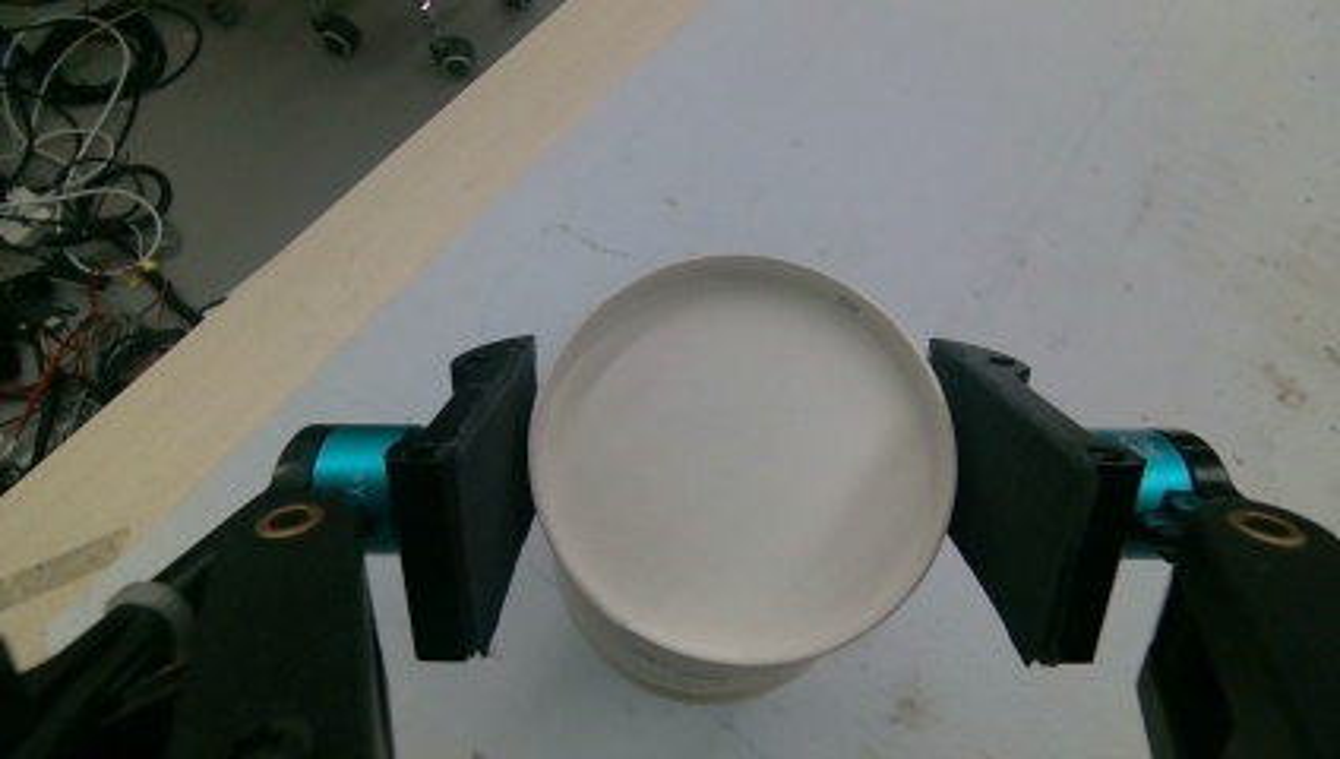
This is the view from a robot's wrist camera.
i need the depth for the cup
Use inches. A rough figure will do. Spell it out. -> Three inches
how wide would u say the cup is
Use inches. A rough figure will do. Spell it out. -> Two inches
